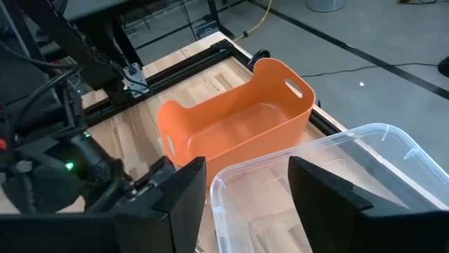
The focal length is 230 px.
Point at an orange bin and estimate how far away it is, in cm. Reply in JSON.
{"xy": [245, 124], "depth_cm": 53.7}
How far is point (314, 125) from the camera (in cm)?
49.6
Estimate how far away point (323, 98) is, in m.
1.710
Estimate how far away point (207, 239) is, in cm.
39.1
